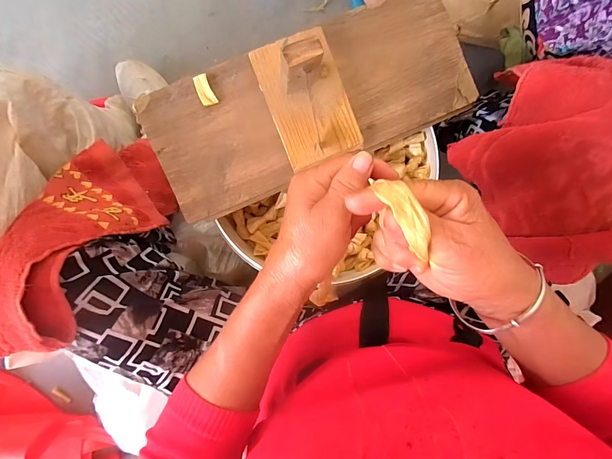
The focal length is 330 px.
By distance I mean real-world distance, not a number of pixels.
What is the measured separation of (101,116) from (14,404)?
0.69m

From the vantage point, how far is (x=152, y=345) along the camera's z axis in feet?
1.26

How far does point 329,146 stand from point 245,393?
26.7cm

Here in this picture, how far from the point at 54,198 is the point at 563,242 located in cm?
57.1

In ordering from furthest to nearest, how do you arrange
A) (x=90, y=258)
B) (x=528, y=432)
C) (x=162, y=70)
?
(x=162, y=70) → (x=90, y=258) → (x=528, y=432)

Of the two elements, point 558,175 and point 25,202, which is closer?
point 558,175

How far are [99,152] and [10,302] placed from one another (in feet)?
0.73

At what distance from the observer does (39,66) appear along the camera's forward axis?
0.72 meters

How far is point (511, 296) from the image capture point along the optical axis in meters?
0.21

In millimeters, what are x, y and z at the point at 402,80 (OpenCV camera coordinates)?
(118, -181, 391)

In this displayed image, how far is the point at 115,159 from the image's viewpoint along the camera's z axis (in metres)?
0.47

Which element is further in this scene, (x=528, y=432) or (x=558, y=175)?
(x=558, y=175)

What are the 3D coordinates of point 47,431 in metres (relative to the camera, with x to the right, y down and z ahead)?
(-0.509, 0.400, 0.667)

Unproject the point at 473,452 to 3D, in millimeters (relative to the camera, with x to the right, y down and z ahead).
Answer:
(104, 137, 194)

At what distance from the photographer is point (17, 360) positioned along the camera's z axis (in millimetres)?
396

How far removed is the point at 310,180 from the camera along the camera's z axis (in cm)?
24.2

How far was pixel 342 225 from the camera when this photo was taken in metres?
0.23

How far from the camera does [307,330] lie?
41.9cm

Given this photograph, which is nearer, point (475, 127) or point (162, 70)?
point (475, 127)

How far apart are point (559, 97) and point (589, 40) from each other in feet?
0.36

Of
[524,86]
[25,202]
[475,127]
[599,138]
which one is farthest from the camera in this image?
[475,127]

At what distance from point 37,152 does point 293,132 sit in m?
0.33

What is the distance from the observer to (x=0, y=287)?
0.32 metres
